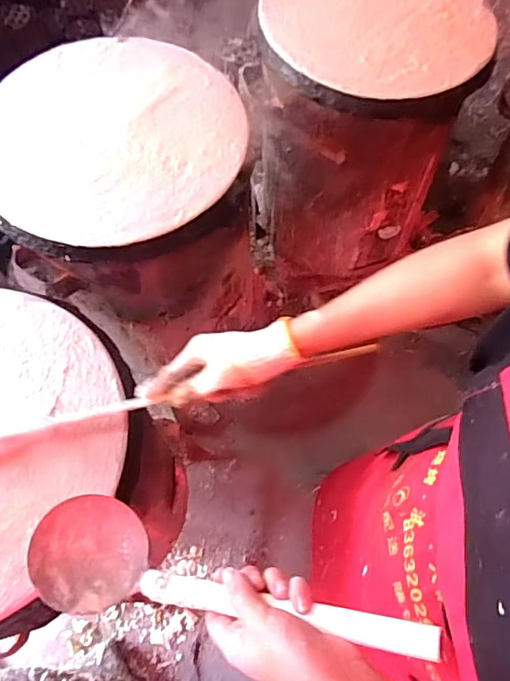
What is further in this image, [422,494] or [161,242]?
[161,242]

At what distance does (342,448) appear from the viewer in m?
1.472

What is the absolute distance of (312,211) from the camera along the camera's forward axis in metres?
1.043

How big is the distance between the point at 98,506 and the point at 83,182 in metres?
0.438

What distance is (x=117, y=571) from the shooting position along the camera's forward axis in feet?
1.427

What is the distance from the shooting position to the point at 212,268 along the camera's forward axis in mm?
828

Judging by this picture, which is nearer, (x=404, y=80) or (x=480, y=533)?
(x=480, y=533)

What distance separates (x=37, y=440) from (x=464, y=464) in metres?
0.421

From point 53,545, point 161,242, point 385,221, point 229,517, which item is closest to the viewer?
point 53,545

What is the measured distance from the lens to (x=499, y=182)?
3.366ft

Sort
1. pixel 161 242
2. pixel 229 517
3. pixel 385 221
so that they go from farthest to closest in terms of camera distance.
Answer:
1. pixel 229 517
2. pixel 385 221
3. pixel 161 242

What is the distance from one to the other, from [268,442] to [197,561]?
36.1 cm

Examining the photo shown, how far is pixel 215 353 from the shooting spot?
0.518 meters

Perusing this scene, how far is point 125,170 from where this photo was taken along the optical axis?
2.311 feet

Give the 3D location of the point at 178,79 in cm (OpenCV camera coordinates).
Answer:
(-11.2, -38.4, 77.9)

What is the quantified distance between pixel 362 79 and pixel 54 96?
45.4cm

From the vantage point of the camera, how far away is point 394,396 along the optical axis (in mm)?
1509

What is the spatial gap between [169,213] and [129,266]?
0.094 m

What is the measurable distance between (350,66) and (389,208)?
302 mm

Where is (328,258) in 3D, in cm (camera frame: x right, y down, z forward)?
(16.9, -18.4, 116.1)

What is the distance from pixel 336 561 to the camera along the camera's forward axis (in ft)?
2.145

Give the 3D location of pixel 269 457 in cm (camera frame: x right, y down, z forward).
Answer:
(4.1, 33.0, 142.1)

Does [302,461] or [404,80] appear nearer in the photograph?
[404,80]
